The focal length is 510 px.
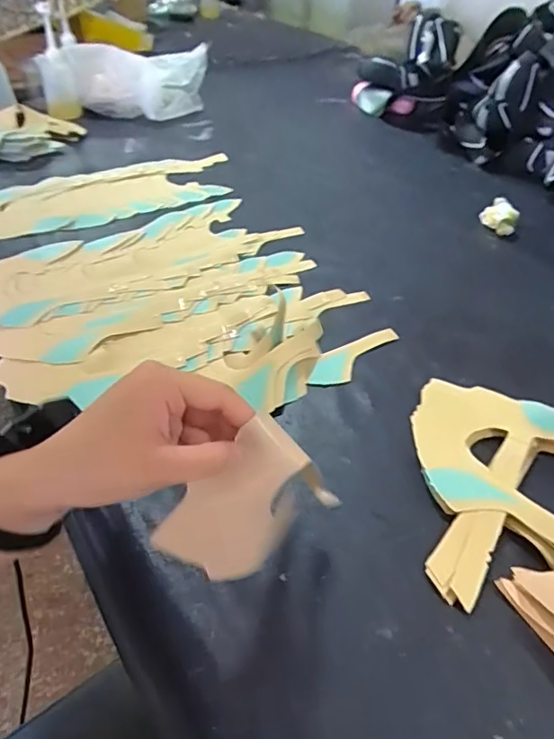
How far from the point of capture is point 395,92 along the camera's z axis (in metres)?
1.057

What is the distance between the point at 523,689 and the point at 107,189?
825 mm

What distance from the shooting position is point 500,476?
0.430 meters

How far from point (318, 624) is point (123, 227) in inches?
23.72

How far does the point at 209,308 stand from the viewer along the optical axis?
0.605m

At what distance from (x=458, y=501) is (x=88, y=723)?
0.399 m

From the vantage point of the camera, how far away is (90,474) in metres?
0.256

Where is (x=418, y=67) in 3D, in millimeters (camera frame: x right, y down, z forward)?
(280, -596, 1004)

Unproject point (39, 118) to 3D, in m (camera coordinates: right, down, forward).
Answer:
(-0.446, -0.471, 0.953)

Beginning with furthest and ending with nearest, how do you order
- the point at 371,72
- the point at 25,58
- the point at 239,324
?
the point at 371,72 → the point at 25,58 → the point at 239,324

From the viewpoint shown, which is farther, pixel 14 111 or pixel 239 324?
pixel 14 111

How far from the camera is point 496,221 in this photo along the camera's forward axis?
77.8 cm

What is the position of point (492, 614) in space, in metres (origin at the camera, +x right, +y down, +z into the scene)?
(0.152, 0.173, 0.360)

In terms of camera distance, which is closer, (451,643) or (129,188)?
(451,643)

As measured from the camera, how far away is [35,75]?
1.106m

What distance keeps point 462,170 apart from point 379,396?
0.654m

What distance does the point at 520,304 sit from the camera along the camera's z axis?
2.108 ft

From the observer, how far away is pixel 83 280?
624 mm

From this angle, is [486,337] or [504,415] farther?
[486,337]

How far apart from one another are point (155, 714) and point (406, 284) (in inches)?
21.02

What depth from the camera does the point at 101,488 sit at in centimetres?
25.6

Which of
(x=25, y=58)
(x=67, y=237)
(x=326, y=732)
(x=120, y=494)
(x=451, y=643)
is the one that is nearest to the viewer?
(x=120, y=494)

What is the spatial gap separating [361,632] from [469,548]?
10.7cm
